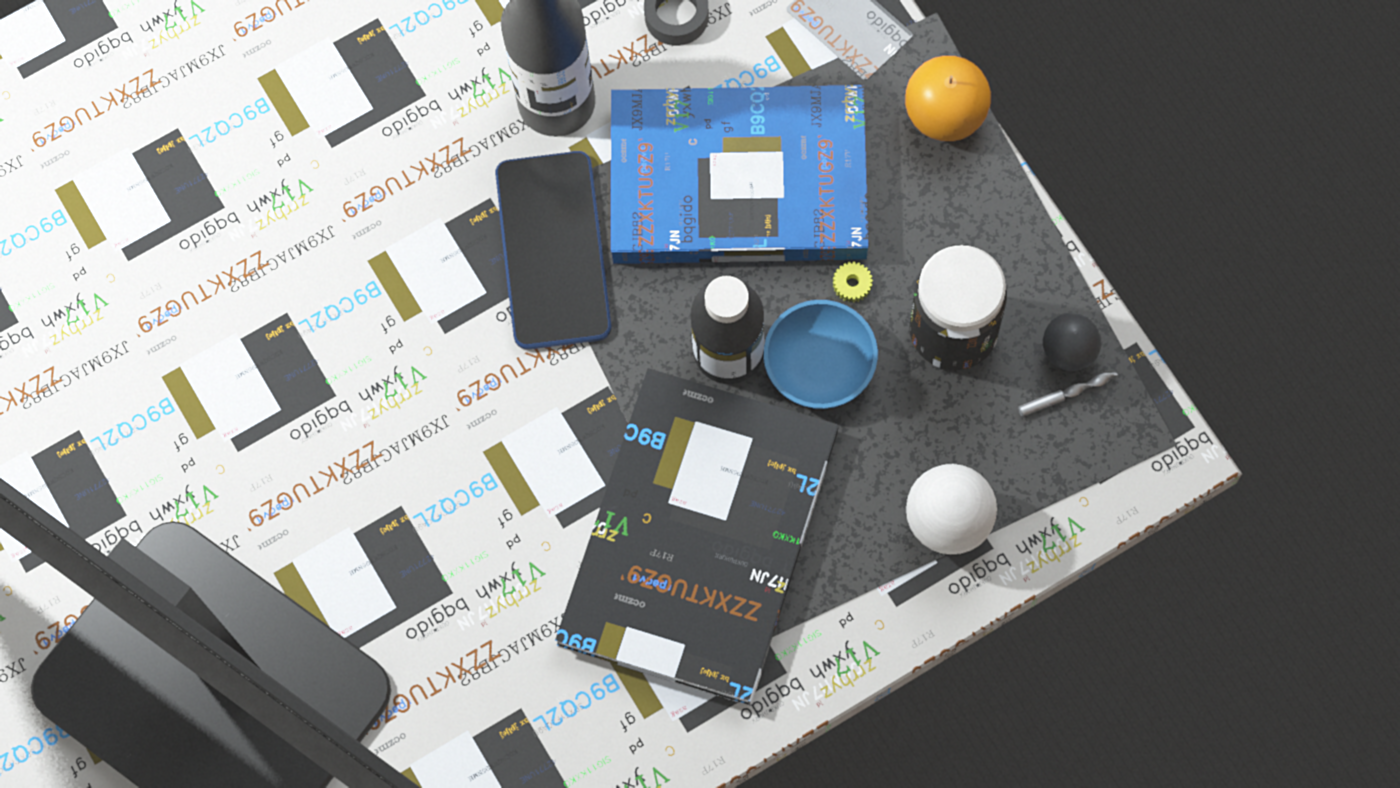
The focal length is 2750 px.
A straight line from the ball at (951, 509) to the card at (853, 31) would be 0.4 meters long.
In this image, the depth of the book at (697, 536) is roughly 2.0 meters.
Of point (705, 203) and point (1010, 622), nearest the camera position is point (705, 203).
